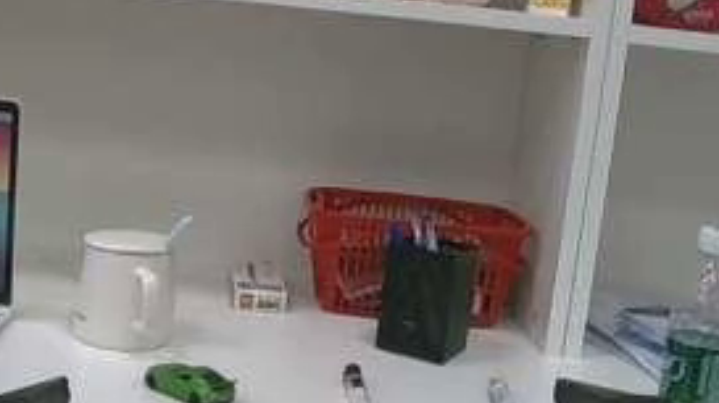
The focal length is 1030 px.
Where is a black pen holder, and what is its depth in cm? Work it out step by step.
Position in the image: (427, 296)
Opposite edges: (382, 291), (471, 300)
Span in the image = sqrt((471 - 382)**2 + (300 - 291)**2) = 89 px
Physical span ~ 9.1 cm
Distance from the camera = focal length * physical span / span in the image = 1030 * 9.1 / 89 = 105.3 cm
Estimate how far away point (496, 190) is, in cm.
128.0
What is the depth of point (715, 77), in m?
1.247
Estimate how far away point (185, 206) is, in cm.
127.8
